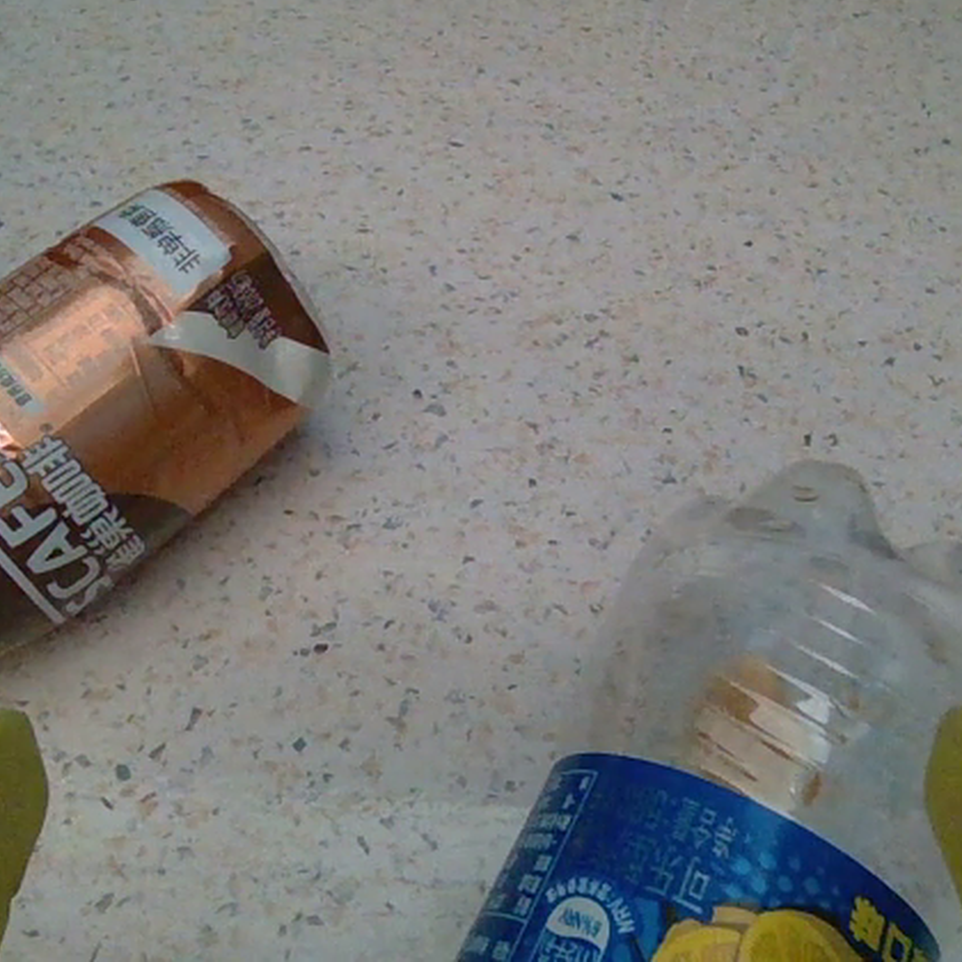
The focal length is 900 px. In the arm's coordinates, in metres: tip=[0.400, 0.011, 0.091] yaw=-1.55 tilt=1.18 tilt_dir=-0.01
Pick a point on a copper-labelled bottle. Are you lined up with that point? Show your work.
Copper-labelled bottle: pixel (30, 459)
Spot straight below the gripper: (453, 931)
Offset right in the picture: about -0.076 m
Offset up in the picture: about 0.062 m
Picture right, in the arm's axes = (cos(yaw), sin(yaw)) = (cos(-1.55), sin(-1.55)) = (0.021, -1.000)
Picture up, in the arm's axes = (-sin(yaw), cos(yaw)) = (1.000, 0.021)
Move = offset right * picture right + offset up * picture up = -0.076 * (0.021, -1.000) + 0.062 * (1.000, 0.021) = (0.060, 0.077) m
Target = tip + move = (0.400, 0.011) + (0.060, 0.077) = (0.460, 0.088) m
Distance to move = sqrt(0.060^2 + 0.077^2) = 0.098 m
Lined up (within 0.02 m)? 0.098 >= 0.02, so no
